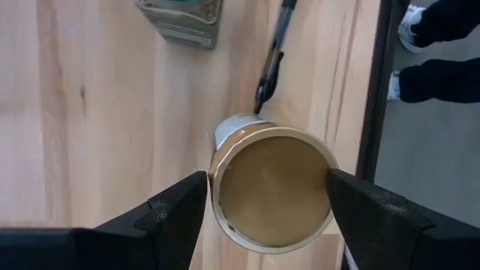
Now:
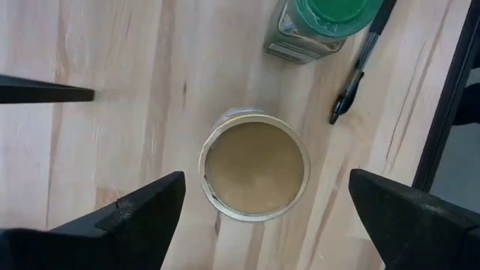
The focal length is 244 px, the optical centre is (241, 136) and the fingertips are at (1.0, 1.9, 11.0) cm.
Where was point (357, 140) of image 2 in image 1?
[290, 125]
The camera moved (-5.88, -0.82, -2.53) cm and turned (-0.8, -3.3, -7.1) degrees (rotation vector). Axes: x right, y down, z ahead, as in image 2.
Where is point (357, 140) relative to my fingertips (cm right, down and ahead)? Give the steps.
Same point in image 1: (290, 125)
Lens distortion: small
Without the rotation = (290, 125) rotated by (0.8, 3.3, 7.1) degrees = (306, 129)
Parallax in x = 306 - 357 = -51 px
Pixels from centre = 306 - 241 = 65 px
Depth = (focal length · move right - pixels from centre · move ahead) / parallax = (244 · (-5.88) - 65 · (-2.53)) / (-51) = (-1434.72 - (-164.45)) / (-51) = -1270.27 / (-51) = 24.9 cm
Right of the camera = (x - centre x) · depth / focal length = (357 - 241) · 24.9 / 244 = 11.8 cm
Down from the camera = (y - centre y) · depth / focal length = (140 - 136) · 24.9 / 244 = 0.4 cm
Offset = (right, down, depth) - fingertips = (11.8, 0.4, 24.9) - (1.0, 1.9, 11.0) = (10.8, -1.5, 13.9) cm
Between the fingers? no
